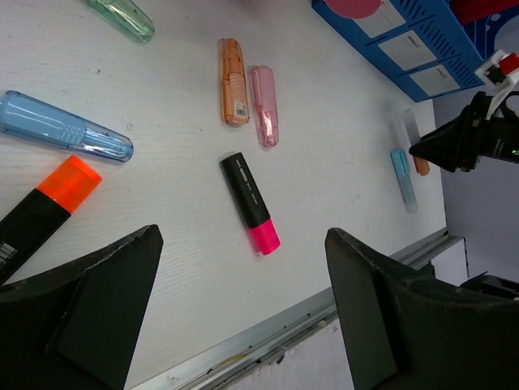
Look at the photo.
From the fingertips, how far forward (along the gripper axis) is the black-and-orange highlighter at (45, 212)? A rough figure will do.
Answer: 4 cm.
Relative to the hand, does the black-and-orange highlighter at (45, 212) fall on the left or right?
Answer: Left.
